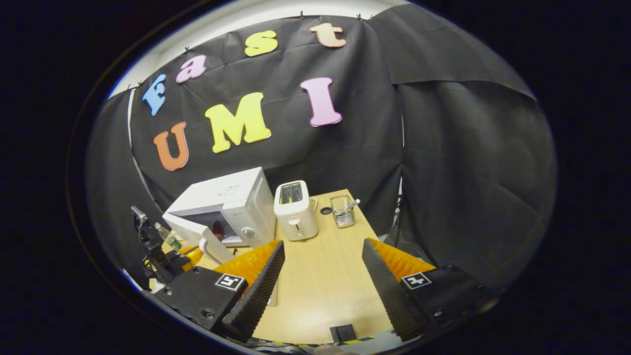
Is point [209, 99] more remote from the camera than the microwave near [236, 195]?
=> Yes.
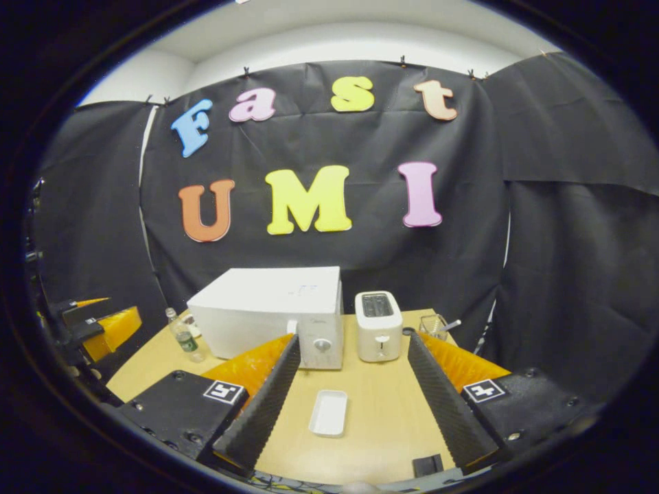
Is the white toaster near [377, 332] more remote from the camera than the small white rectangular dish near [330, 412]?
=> Yes.
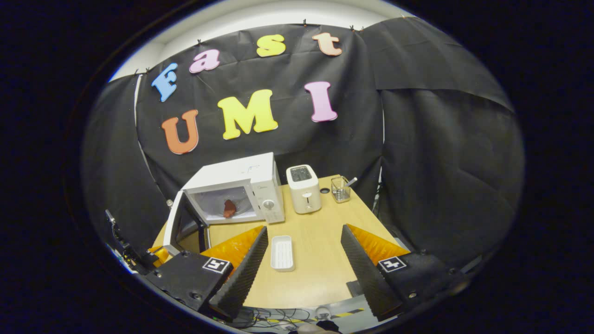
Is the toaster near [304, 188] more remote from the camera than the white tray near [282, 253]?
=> Yes.
